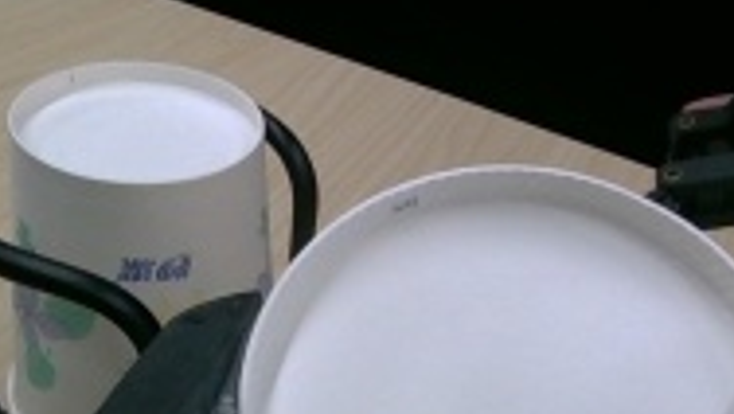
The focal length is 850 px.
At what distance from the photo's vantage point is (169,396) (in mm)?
77

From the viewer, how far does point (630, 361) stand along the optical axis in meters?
0.082

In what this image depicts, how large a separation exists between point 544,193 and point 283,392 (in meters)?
0.034

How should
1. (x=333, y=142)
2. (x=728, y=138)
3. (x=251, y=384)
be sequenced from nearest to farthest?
(x=251, y=384), (x=728, y=138), (x=333, y=142)

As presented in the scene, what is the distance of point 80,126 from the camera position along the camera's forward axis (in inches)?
7.36

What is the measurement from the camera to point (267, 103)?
20.00 inches

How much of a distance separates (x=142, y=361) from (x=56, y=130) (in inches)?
4.43

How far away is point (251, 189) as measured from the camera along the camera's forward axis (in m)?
0.188

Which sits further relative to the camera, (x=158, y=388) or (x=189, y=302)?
(x=189, y=302)

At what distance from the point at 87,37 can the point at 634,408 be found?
1.706 feet

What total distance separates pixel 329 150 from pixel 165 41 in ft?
0.505

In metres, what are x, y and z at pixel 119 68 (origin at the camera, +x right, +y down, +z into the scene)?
(-0.059, -0.032, 0.209)

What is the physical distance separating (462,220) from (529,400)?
0.82 inches

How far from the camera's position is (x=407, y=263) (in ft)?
0.289

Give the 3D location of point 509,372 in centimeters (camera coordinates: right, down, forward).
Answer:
(1.4, 1.6, 8.2)

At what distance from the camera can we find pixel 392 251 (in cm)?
8.9

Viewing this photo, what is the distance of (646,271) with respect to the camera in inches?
3.43

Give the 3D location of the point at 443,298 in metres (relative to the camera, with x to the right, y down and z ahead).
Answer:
(0.008, 0.010, 0.086)

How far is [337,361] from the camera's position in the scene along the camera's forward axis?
0.272ft

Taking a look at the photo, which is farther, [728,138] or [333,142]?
[333,142]

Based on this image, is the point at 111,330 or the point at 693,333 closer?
the point at 693,333

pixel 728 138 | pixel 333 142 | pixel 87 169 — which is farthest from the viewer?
pixel 333 142
